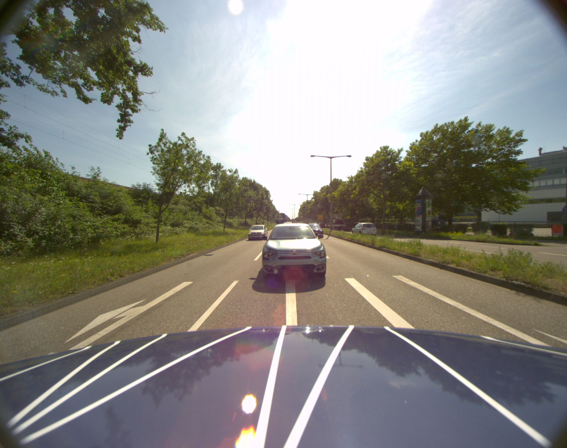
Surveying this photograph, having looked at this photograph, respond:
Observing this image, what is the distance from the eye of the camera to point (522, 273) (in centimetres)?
469

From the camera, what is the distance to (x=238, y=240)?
18.5 metres

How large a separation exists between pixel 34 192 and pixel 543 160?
5022 inches

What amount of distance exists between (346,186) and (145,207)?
3848 cm

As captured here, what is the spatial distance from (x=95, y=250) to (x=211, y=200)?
2924 cm

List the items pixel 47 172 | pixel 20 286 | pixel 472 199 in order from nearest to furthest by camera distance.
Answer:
pixel 20 286, pixel 47 172, pixel 472 199

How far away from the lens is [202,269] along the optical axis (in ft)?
24.8

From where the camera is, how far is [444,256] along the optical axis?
6637mm

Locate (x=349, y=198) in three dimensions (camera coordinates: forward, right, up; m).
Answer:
(43.77, 14.15, 6.10)

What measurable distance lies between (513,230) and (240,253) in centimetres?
2961

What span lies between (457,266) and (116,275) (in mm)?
10024

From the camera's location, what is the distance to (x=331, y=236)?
21502mm

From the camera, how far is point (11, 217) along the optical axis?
334 inches

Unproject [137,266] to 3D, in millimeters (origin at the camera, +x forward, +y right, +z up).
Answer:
(7218, -5332, -1441)

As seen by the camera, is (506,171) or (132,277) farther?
(506,171)

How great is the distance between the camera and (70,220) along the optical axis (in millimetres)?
10579

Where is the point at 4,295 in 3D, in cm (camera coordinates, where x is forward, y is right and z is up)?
(450, -634, -157)

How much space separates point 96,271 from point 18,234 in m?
5.33

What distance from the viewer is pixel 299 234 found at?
701cm

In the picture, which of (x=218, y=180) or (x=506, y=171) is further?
(x=218, y=180)

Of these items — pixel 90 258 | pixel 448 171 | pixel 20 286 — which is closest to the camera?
pixel 20 286

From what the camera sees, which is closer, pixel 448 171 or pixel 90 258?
pixel 90 258

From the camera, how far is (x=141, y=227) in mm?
14924
